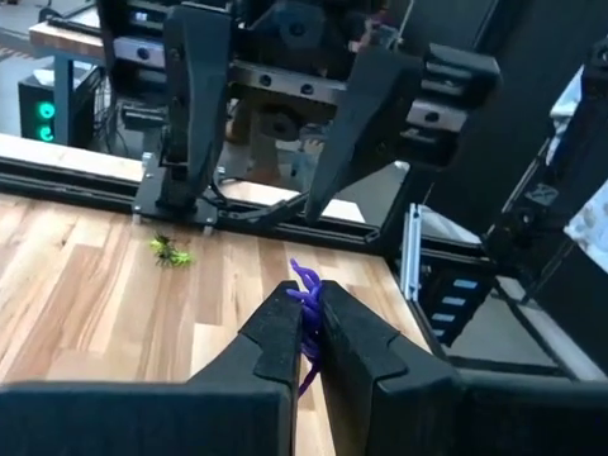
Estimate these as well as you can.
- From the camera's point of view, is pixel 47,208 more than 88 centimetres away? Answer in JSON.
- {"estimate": false}
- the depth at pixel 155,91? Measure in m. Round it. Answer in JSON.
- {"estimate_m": 0.21}
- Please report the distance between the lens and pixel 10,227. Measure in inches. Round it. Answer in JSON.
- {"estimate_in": 20}
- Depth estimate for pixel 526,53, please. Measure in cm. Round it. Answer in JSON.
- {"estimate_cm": 281}
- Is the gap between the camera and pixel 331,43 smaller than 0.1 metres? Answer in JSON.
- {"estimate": false}
